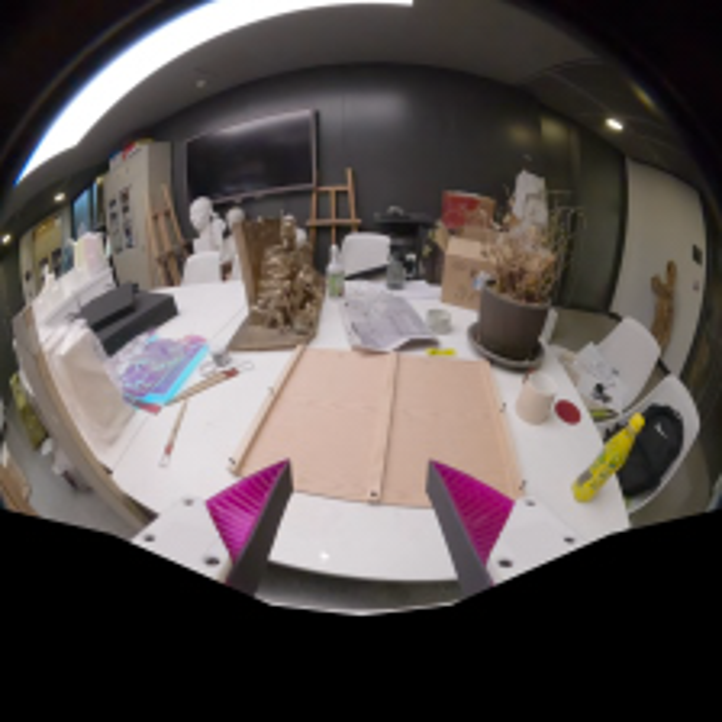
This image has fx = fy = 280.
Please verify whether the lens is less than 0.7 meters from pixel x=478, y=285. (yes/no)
no
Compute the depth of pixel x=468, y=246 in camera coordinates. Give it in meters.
I'd say 1.03 meters.
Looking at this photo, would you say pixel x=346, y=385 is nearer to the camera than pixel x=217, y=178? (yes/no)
yes
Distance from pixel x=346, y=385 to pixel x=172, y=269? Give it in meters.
roughly 2.76 meters
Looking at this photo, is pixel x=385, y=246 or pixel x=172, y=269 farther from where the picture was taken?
Pixel x=172, y=269 sits farther back.
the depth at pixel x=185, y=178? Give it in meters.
Pixel x=185, y=178 sits about 2.09 meters away.
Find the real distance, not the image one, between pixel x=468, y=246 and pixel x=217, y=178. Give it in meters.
Looks like 2.61 meters.
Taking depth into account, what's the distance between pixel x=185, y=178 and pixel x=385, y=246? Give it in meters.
Roughly 2.37 meters.
